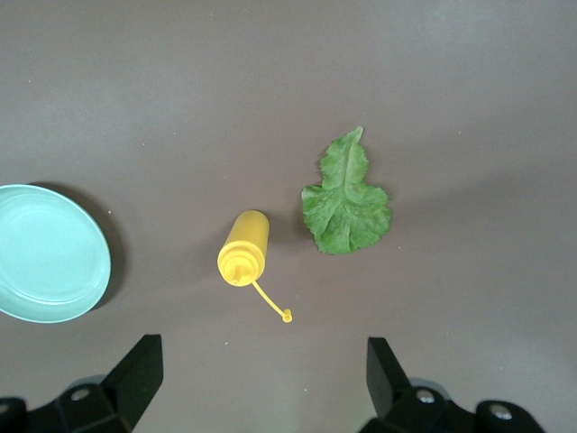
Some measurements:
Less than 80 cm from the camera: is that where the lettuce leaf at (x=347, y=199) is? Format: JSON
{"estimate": true}

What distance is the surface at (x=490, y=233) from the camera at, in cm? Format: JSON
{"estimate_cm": 49.3}

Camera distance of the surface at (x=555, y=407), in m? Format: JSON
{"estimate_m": 0.583}

